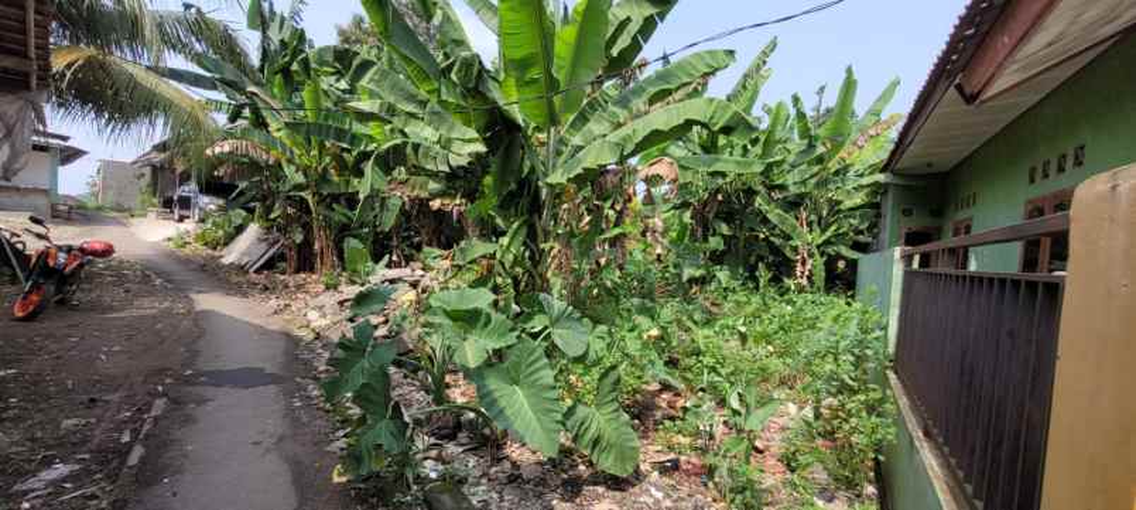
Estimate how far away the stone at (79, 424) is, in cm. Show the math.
Endpoints: (61, 421), (94, 421)
True size ≈ 22.8 cm
Size in pixels = 94 - 61 = 33 px
Focal length ≈ 560 px
Distance = focal length · true size / size in pixels = 560 · 22.8 / 33 = 386.9 cm
